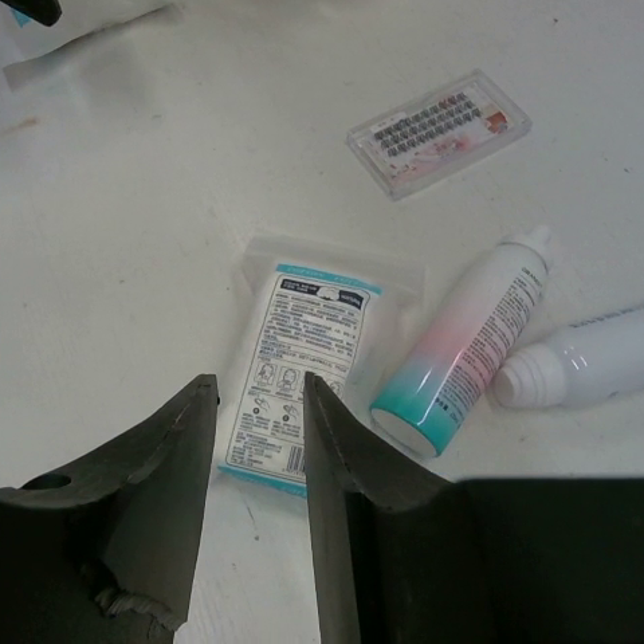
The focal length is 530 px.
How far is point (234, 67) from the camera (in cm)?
42.2
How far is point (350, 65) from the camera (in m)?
0.416
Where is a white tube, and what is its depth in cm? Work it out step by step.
Pixel: (631, 349)
Edge pixels: (596, 319), (617, 395)
Apparent span = √((617 - 596)² + (395 - 319)²) = 79 px
Actual span ≈ 4.2 cm
Depth = focal length × actual span / apparent span = 530 × 4.2 / 79 = 28.2 cm
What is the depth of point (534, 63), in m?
0.406
